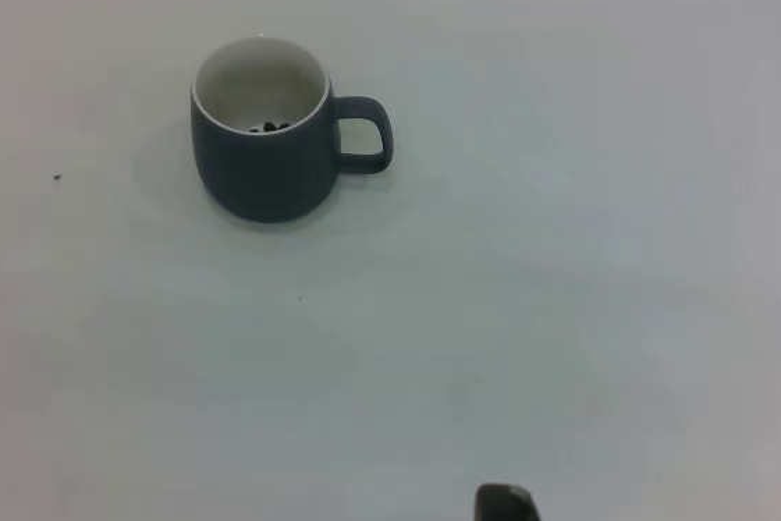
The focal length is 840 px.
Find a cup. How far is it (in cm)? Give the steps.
Position in the image: (267, 110)
Edges: (235, 42), (323, 199)
Apparent size = √((323 − 235)² + (199 − 42)²) = 180 px
Physical size ≈ 11.3 cm
Distance = focal length × physical size ÷ apparent size = 840 × 11.3 ÷ 180 = 52.7 cm
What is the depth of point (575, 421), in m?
0.494
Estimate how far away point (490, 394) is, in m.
0.501
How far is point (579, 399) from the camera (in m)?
0.500
